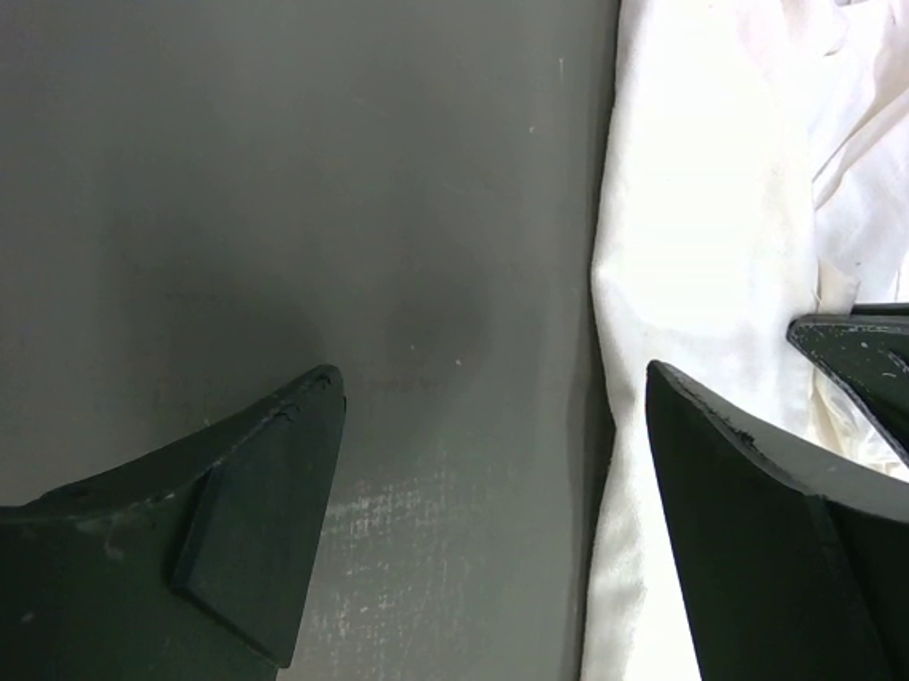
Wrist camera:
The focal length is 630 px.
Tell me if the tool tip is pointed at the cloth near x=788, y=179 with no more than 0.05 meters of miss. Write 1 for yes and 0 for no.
0

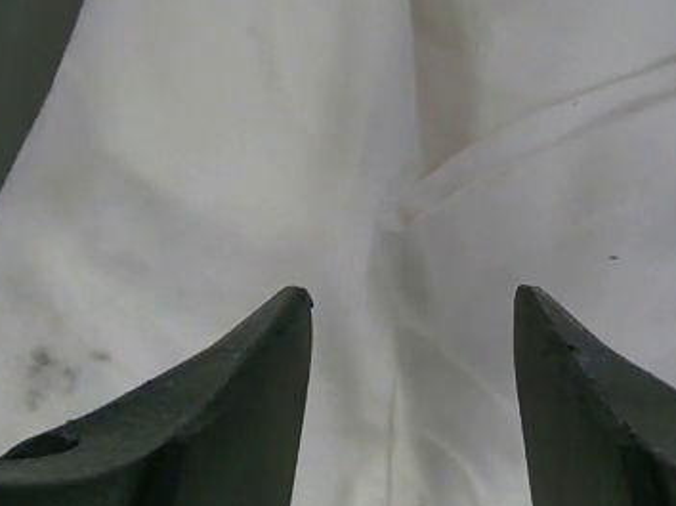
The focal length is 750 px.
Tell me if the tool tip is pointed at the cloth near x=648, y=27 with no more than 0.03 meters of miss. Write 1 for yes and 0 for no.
0

